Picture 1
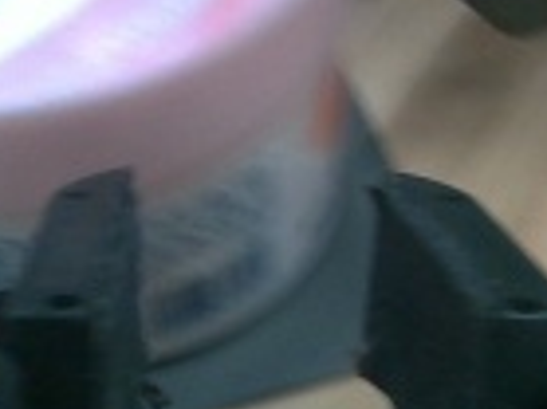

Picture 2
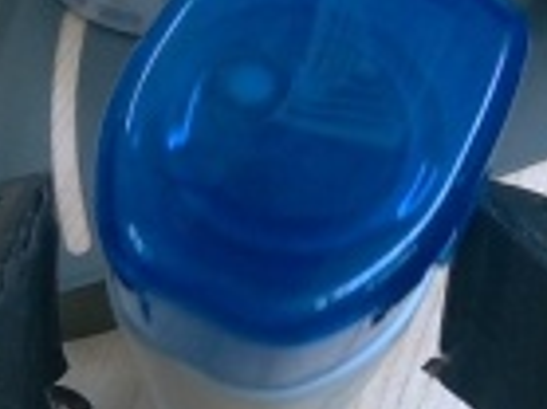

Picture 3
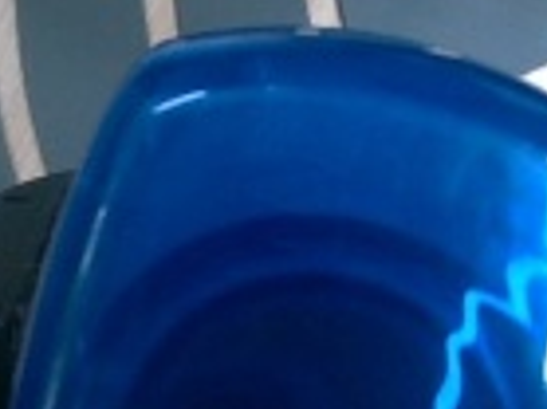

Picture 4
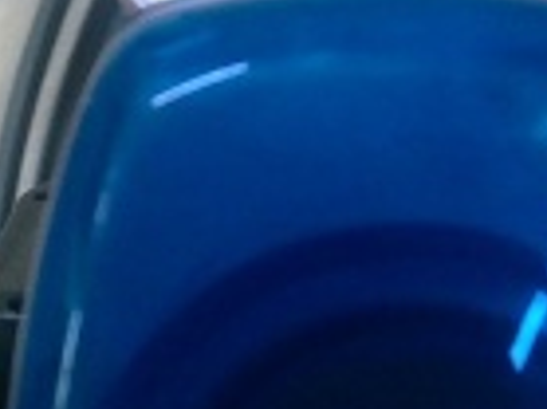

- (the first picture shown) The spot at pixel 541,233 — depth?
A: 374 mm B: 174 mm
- B
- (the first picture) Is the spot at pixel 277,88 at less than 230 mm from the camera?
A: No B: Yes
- B
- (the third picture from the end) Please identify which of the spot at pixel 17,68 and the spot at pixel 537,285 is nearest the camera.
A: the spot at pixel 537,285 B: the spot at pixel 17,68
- A
